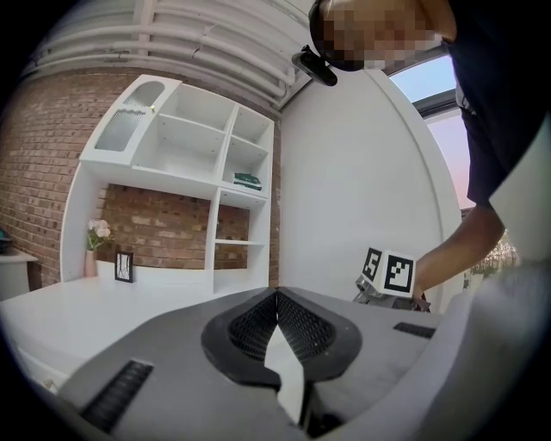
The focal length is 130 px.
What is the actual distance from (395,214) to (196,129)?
114.2cm

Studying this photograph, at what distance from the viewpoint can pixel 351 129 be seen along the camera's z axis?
70.5 centimetres

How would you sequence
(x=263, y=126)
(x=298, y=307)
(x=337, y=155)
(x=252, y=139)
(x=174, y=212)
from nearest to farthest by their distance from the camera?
(x=298, y=307), (x=174, y=212), (x=337, y=155), (x=263, y=126), (x=252, y=139)

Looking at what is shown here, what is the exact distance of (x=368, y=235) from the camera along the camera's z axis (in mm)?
592

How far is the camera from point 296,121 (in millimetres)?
1187

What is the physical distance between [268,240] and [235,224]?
35.4 centimetres

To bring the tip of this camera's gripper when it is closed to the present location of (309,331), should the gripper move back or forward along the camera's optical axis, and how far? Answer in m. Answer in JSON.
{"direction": "back", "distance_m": 0.048}

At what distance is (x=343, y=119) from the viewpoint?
75.9cm

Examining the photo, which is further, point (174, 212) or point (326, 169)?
point (326, 169)

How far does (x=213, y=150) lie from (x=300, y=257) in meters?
0.98

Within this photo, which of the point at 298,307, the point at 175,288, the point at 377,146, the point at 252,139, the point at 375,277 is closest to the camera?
the point at 298,307

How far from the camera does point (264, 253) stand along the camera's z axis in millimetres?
716

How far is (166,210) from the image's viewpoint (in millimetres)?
678

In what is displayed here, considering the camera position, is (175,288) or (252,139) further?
(252,139)

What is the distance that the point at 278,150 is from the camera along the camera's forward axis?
1.33 m

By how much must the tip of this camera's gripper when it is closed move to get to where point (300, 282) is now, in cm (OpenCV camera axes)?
(16.3, 41.3, 79.6)

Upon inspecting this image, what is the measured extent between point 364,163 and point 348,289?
0.73 metres

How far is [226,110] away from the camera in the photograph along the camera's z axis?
75.8 centimetres

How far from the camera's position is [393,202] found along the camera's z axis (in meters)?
0.51

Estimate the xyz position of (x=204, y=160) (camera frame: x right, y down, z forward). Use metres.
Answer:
(-0.506, -0.419, 0.792)

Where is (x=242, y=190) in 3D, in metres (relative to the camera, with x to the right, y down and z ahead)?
(-0.185, -0.159, 0.669)

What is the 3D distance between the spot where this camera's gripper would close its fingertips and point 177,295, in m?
0.63

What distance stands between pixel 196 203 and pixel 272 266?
78.1cm

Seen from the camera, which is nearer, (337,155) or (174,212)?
(174,212)

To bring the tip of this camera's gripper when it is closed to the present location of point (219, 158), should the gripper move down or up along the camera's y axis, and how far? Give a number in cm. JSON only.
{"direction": "up", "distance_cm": 38.0}

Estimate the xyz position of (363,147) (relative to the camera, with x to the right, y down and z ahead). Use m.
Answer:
(0.526, -0.443, 0.642)

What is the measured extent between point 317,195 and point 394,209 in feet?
1.65
